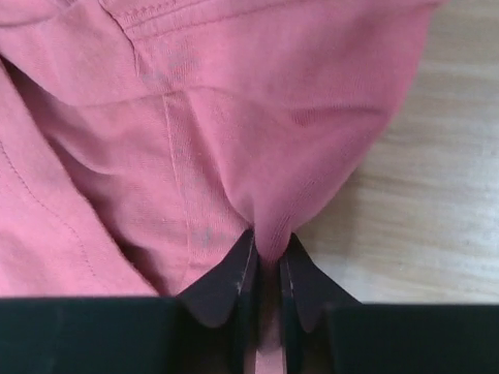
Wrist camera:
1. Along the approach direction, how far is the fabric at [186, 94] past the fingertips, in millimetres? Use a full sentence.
Depth-wise, along the approach, the fabric at [186, 94] lies in front of the fingers by 31 mm.
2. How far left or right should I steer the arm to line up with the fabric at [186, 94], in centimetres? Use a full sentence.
The arm's lateral step to align the jaws with the fabric at [186, 94] is 2.8 cm left.
